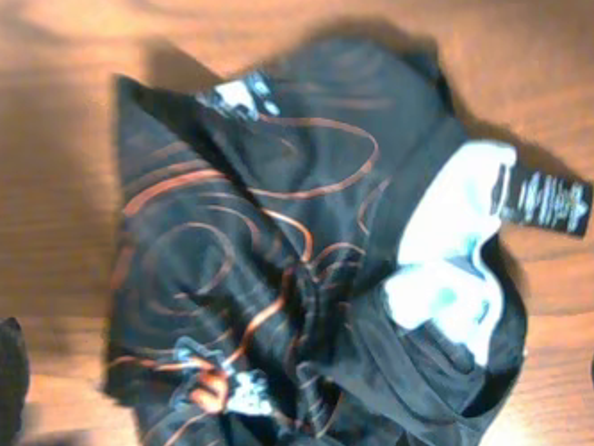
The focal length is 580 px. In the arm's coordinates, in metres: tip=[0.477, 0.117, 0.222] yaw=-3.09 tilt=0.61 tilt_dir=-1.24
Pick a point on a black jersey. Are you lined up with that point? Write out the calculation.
Black jersey: at (272, 377)
Going straight down, the gripper lands at: (382, 280)
Error right in the picture ≈ -0.055 m
Error up in the picture ≈ -0.048 m
Picture right, in the arm's axes = (cos(yaw), sin(yaw)) = (cos(-3.09), sin(-3.09)) = (-0.999, -0.052)
Picture up, in the arm's axes = (-sin(yaw), cos(yaw)) = (0.052, -0.999)
Move = error right × picture right + error up × picture up = -0.055 × (-0.999, -0.052) + (-0.048) × (0.052, -0.999) = (0.052, 0.051) m
Target = tip + move = (0.477, 0.117) + (0.052, 0.051) = (0.529, 0.168) m
Length of the move = √(0.052² + 0.051²) = 0.073 m
Lined up (within 0.02 m)? 0.073 ≥ 0.02, so no
